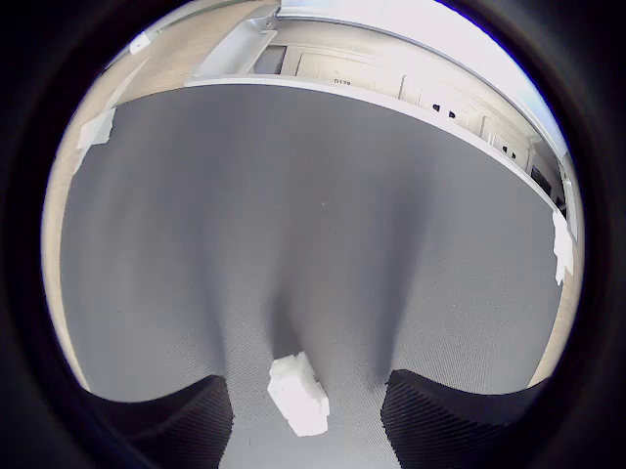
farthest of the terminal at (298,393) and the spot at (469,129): spot at (469,129)
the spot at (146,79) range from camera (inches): 4.0
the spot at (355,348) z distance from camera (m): 0.088
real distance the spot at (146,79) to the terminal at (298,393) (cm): 19.5
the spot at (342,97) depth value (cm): 9.8
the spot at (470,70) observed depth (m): 0.121
